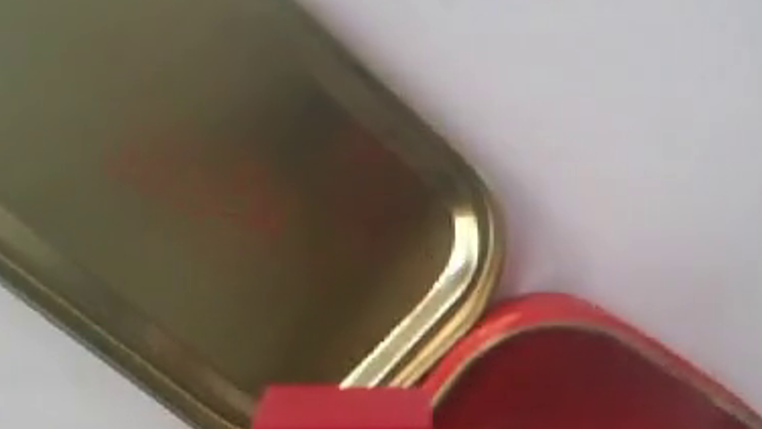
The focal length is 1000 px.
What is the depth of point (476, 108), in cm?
21.0
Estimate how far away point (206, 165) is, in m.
0.214
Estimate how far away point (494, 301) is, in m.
0.222
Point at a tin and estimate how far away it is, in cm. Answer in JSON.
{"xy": [84, 86], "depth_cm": 21.0}
